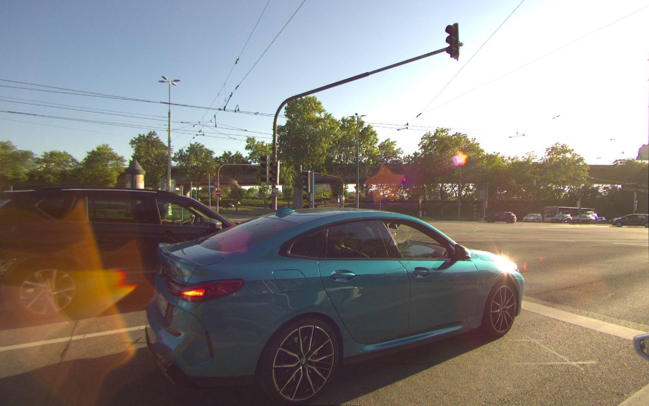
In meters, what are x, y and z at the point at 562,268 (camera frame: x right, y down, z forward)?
(5.88, 1.50, 8.31)

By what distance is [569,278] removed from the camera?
7.14 meters

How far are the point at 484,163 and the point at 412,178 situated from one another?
14.5 metres

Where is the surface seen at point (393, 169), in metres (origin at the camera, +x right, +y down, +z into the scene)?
(15.70, -8.20, 78.72)

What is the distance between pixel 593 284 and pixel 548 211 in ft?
215

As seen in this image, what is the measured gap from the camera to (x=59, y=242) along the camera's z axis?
4235 millimetres

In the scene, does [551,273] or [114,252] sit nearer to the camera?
[114,252]

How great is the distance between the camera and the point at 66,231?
442 centimetres

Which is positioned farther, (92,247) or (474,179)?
(474,179)

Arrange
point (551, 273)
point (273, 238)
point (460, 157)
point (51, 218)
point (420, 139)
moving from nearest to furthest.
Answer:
point (273, 238) < point (51, 218) < point (551, 273) < point (460, 157) < point (420, 139)

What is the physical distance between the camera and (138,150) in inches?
2649

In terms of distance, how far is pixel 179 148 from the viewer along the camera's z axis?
74159 mm

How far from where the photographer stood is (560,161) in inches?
3068

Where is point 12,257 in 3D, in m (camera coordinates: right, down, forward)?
(-3.87, 0.62, 4.09)

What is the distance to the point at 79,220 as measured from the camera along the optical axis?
4.51m

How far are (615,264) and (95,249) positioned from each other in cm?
1199

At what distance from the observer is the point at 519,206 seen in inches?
2928

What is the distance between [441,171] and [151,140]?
2359 inches

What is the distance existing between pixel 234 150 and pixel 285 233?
56454 millimetres

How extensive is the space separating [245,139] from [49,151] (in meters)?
57.8

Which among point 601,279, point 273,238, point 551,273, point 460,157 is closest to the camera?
point 273,238

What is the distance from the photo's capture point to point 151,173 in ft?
229

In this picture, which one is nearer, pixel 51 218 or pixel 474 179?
pixel 51 218
